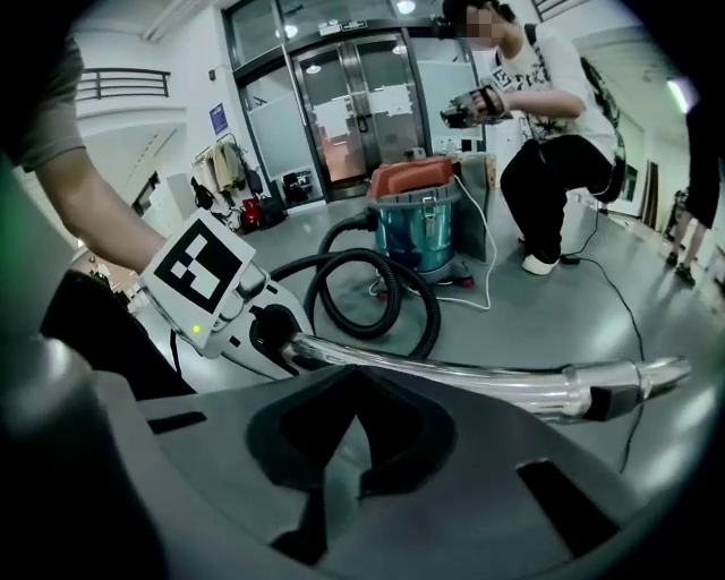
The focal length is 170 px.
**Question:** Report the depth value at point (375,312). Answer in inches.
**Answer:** roughly 24.4 inches

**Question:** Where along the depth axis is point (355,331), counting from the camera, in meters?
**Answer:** roughly 0.516 meters

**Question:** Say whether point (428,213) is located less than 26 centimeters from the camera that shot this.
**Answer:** no

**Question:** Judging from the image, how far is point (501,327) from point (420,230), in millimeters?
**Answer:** roughly 405 millimeters

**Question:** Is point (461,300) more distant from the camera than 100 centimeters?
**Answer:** no

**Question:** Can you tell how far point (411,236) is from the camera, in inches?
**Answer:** roughly 21.0 inches

